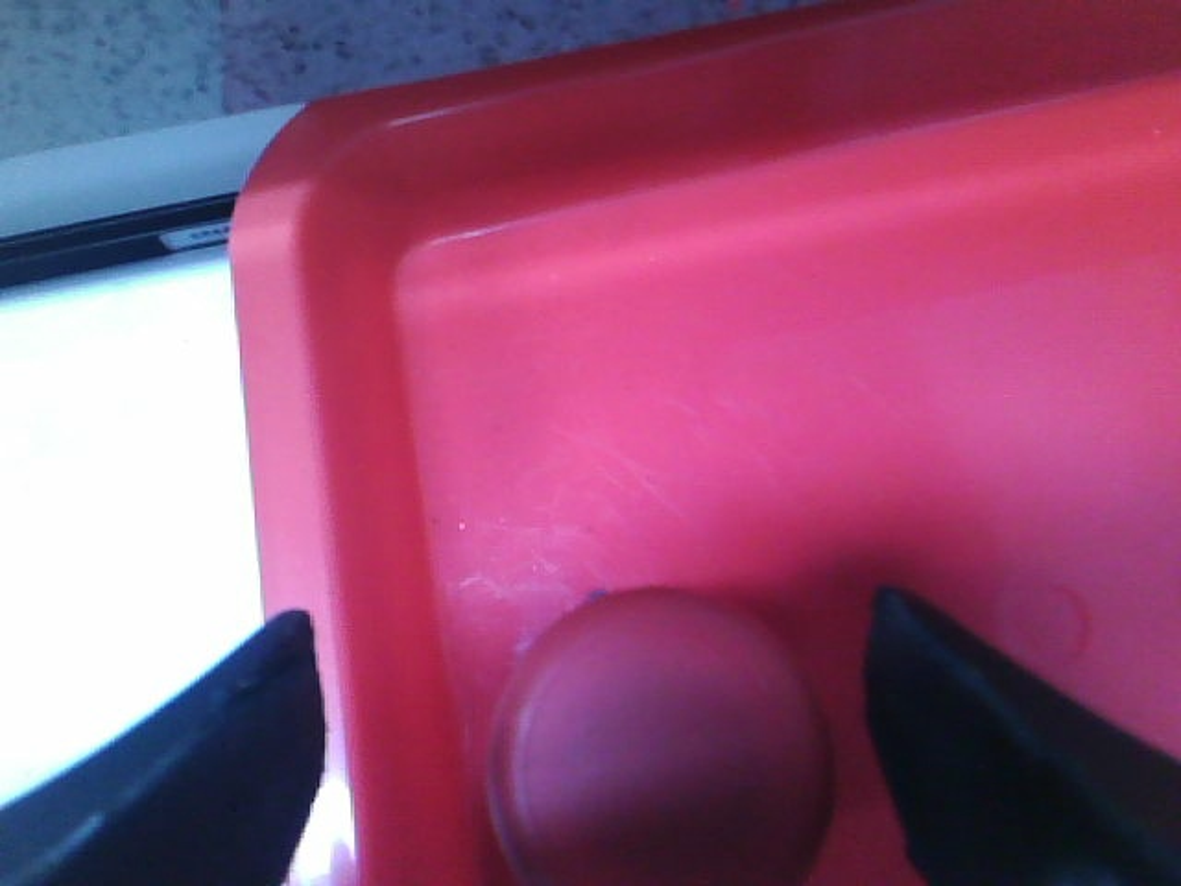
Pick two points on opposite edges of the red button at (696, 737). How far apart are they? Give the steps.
Real span ≈ 3.7 cm
Edge pixels: (493, 737), (829, 737)
Span in pixels = 829 - 493 = 336 px
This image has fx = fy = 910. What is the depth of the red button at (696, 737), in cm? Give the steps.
Depth = focal length · real span / span in pixels = 910 · 3.7 / 336 = 10.0 cm
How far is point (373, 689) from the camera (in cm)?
15.3
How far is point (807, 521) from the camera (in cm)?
17.9
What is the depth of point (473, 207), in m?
0.195
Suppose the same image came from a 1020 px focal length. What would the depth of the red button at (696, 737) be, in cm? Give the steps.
Depth = focal length · real span / span in pixels = 1020 · 3.7 / 336 = 11.2 cm
